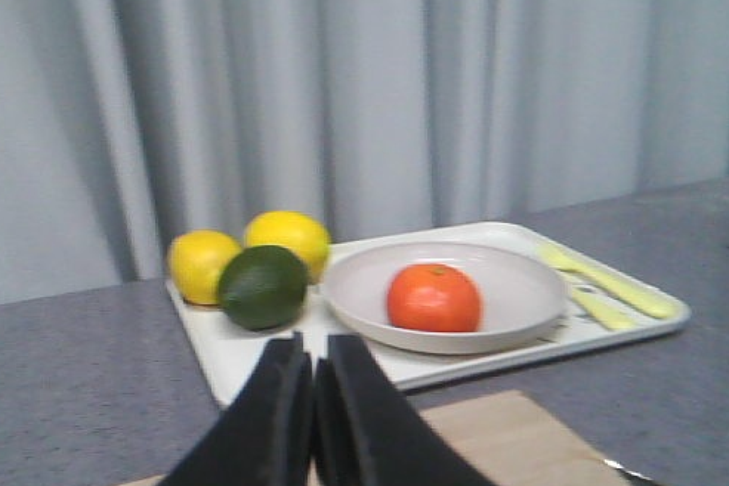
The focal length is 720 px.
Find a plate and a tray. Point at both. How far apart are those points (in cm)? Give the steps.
Plate: pixel (524, 294), depth ~ 62.2 cm
Tray: pixel (228, 350), depth ~ 55.6 cm
Gap in the image plane ~ 24.8 cm
Depth gap = 62.2 - 55.6 = 6.6 cm
Total distance = sqrt(gap in the image plane**2 + depth gap**2) = sqrt(24.8**2 + 6.6**2) = 25.7 cm
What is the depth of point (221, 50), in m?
0.717
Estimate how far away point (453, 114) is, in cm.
81.4
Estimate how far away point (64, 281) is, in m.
0.685
